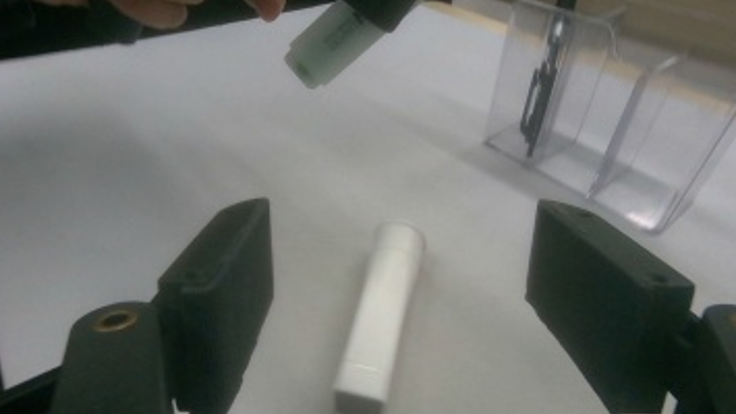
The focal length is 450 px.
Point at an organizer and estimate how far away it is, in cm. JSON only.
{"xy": [664, 69], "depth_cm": 22.7}
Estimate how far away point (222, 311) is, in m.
0.068
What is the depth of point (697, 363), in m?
0.062
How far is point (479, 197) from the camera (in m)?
0.276
